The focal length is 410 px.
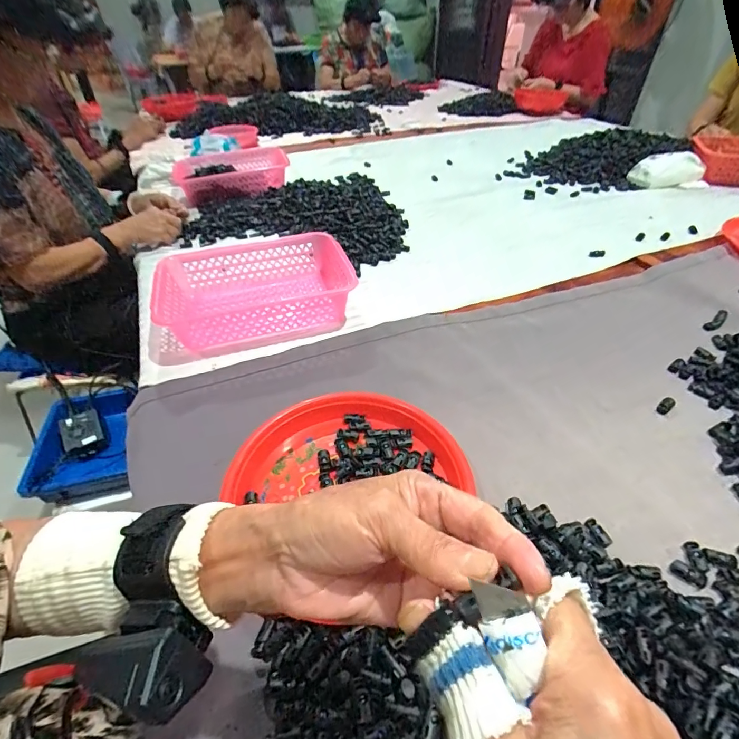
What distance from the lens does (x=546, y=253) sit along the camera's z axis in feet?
2.805

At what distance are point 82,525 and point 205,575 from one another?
102mm

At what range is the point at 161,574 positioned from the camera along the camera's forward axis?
21.0 cm

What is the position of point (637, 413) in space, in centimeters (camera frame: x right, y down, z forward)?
(35.3, 5.8, 54.2)

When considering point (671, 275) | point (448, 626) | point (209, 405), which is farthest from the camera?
point (671, 275)

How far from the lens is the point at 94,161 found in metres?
1.493

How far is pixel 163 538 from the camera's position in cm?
21.7

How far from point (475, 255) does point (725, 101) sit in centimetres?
138.5

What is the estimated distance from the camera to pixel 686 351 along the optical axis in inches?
24.20

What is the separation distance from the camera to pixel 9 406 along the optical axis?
4.524ft

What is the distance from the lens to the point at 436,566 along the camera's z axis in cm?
16.9

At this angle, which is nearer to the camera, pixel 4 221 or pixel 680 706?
pixel 680 706

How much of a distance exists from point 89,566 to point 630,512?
18.84 inches

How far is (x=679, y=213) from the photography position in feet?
3.108

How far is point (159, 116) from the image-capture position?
167.5 centimetres

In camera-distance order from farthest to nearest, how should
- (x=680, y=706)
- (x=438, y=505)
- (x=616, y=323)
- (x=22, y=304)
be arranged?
1. (x=22, y=304)
2. (x=616, y=323)
3. (x=680, y=706)
4. (x=438, y=505)

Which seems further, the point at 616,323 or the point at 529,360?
the point at 616,323

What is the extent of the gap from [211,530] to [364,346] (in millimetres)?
444

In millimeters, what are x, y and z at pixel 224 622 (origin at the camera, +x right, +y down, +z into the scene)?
(-76, 132, 215)

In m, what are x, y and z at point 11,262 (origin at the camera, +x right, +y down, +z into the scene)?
(-0.642, -0.192, 0.734)

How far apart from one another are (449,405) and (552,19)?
7.967ft

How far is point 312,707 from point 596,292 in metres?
0.749

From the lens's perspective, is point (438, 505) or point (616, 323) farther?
point (616, 323)
